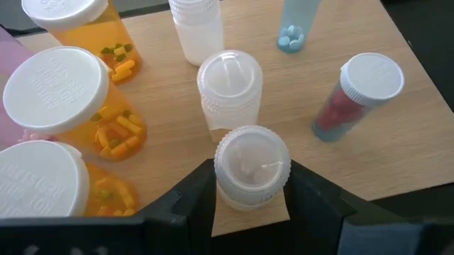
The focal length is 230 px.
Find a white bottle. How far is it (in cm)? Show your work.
Position in the image: (251, 165)
Edge pixels: (242, 127), (262, 205)
Size in pixels = sqrt((262 - 242)**2 + (205 - 127)**2) = 81 px
True size ~ 3.3 cm
Distance from the camera = focal length * true size / size in pixels = 230 * 3.3 / 81 = 9.4 cm
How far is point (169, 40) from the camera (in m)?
0.20
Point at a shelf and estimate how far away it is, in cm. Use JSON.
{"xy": [397, 134], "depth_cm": 15.8}
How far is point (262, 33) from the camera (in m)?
0.20
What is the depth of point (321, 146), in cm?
15.7
